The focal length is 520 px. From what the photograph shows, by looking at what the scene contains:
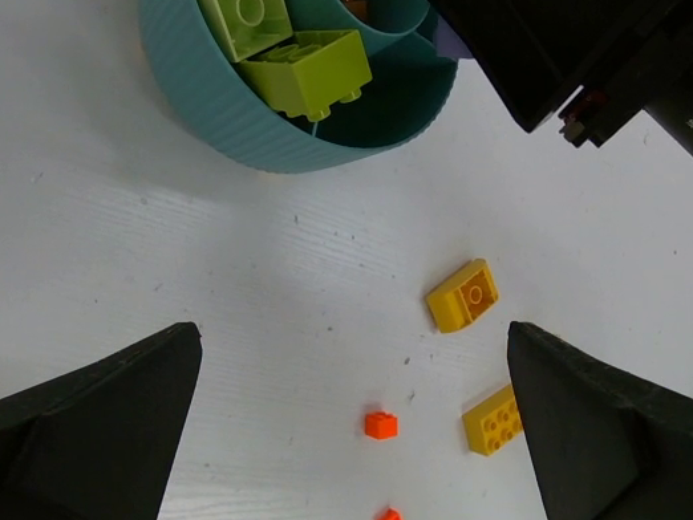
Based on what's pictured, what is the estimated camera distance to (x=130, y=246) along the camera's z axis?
0.273 meters

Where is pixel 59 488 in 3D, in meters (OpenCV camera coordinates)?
(-0.047, 0.037, 0.085)

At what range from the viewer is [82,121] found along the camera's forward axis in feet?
0.862

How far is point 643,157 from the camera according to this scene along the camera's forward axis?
0.581 metres

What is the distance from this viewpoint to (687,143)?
0.188 m

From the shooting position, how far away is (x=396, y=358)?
367 mm

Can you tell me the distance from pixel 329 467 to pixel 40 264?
206 mm

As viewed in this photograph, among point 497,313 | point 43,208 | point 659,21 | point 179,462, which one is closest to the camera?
point 659,21

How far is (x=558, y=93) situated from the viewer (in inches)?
7.74

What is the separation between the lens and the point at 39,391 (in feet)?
0.314

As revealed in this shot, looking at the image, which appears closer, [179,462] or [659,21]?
[659,21]

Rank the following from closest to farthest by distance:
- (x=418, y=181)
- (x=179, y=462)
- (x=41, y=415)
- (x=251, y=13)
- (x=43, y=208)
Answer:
(x=41, y=415), (x=251, y=13), (x=43, y=208), (x=179, y=462), (x=418, y=181)

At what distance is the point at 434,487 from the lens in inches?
15.10

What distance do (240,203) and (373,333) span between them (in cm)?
12.6

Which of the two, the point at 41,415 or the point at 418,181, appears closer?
the point at 41,415

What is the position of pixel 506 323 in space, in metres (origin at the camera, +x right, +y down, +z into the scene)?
(0.137, 0.054, 0.437)

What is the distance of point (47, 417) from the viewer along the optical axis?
83 mm

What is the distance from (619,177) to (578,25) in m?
0.424

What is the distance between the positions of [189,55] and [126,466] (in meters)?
0.170

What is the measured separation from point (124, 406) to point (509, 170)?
0.400 metres

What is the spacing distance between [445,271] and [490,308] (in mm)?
60

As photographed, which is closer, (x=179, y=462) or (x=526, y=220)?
(x=179, y=462)

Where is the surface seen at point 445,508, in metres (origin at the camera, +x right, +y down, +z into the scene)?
(0.076, 0.191, 0.389)
